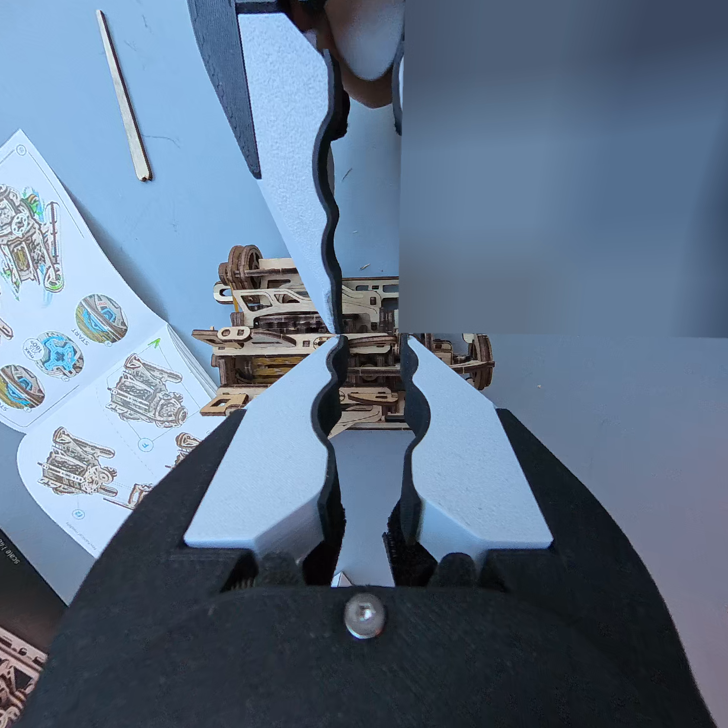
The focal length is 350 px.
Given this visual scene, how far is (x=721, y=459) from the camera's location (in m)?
0.218

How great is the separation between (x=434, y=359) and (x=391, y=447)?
138mm

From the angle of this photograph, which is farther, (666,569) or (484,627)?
(666,569)

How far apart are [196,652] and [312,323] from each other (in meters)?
0.134

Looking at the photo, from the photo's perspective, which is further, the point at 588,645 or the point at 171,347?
the point at 171,347

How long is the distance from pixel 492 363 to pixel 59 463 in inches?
11.52

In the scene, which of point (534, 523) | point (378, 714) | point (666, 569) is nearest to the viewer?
point (378, 714)

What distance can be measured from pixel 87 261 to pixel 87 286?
1.6 cm

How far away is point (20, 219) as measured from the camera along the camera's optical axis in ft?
0.795

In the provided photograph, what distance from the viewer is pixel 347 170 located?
0.220 m

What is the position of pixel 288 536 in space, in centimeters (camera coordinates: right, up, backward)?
(-1.4, -3.3, -6.7)

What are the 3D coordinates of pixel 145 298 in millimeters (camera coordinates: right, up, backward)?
(-147, 45, -243)

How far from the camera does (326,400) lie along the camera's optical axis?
101 millimetres

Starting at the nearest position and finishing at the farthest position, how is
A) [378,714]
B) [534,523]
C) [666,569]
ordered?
[378,714] < [534,523] < [666,569]

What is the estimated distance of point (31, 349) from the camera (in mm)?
245

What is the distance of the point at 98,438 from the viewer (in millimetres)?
244

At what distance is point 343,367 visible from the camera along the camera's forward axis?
0.422ft

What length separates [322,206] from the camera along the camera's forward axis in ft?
0.403

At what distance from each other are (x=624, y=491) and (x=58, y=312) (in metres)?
0.397

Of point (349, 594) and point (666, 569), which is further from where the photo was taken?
point (666, 569)

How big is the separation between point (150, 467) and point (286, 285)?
0.166 m

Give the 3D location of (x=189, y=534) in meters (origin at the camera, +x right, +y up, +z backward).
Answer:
(-0.032, -0.032, -0.065)

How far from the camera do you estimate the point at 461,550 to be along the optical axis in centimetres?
6.4
